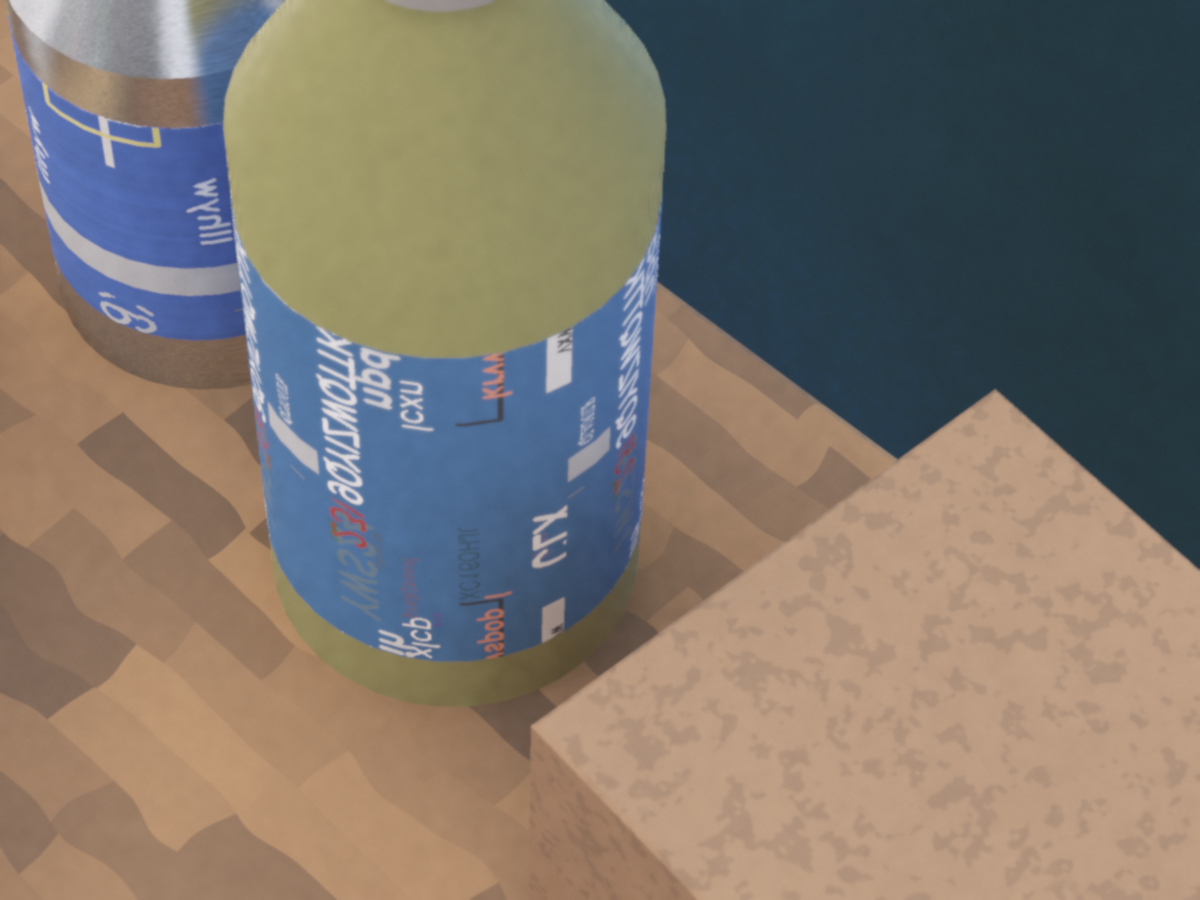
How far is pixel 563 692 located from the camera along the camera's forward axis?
1.765 ft

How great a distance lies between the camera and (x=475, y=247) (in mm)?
439

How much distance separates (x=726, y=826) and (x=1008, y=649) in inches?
2.02

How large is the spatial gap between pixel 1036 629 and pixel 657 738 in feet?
0.194

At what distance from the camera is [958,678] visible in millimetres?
457

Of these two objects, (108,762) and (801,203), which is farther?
(801,203)

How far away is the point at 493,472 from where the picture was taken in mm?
479

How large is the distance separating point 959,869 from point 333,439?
116 millimetres

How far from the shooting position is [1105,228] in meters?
1.051

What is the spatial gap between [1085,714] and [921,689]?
24 mm

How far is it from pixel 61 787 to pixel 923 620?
154mm

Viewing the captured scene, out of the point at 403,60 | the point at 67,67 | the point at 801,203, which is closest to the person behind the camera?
the point at 403,60

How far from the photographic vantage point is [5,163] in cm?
60.2

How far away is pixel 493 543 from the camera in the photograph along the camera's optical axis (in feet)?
1.626

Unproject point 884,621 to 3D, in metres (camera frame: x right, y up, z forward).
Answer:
(0.042, -0.025, 0.462)

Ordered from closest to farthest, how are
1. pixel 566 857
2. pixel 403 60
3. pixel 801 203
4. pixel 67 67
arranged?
pixel 403 60 → pixel 566 857 → pixel 67 67 → pixel 801 203

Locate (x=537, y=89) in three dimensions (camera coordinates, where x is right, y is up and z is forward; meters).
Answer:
(-0.009, 0.050, 0.433)

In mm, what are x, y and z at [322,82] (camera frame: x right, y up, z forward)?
(-38, 51, 435)

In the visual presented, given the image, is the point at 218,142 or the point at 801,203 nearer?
the point at 218,142

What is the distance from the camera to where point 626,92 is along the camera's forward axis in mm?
449

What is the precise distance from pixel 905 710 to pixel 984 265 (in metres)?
0.675

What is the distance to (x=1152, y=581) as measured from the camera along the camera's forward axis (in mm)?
467
